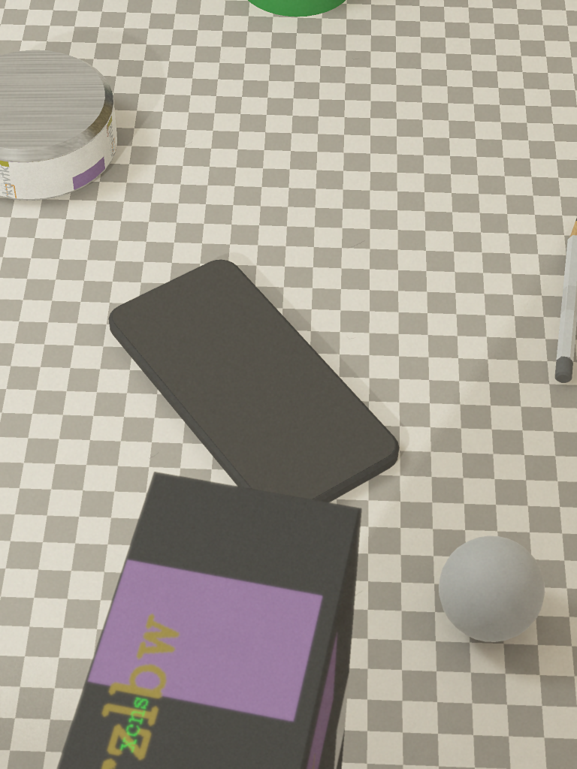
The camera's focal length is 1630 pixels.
Q1. Now find how far the phone at <252, 386> is from the ball at <491, 589>. Answer in a sentence.
A1. As the crow flies, the ball at <491, 589> to the phone at <252, 386> is 163 mm.

Q2. So how far away from us is the ball at <491, 589> in this picture? Answer in a sentence.
A2. Seen from the camera, the ball at <491, 589> lies at a depth of 642 mm.

Q3. Of pixel <61, 717> and pixel <434, 298>, which is a longer way from the camera? Answer in a sentence.
A3. Ranking pixel <61, 717> and pixel <434, 298> by depth, the farther comes out as pixel <434, 298>.

Q4. Along the viewing direction, how far away is the phone at <252, 386>? Answer in a sentence.
A4. Measured from the camera, the phone at <252, 386> is 747 mm away.

Q5. How far away from the viewer does pixel <227, 303> sit? Answer in a sentence.
A5. Pixel <227, 303> lies at roughly 779 mm from the camera.

Q6. Need the farther of pixel <20, 731> and pixel <194, 353> from the camera. Answer in a sentence.
A6. Comparing pixel <20, 731> with pixel <194, 353>, the object at greater depth is pixel <194, 353>.

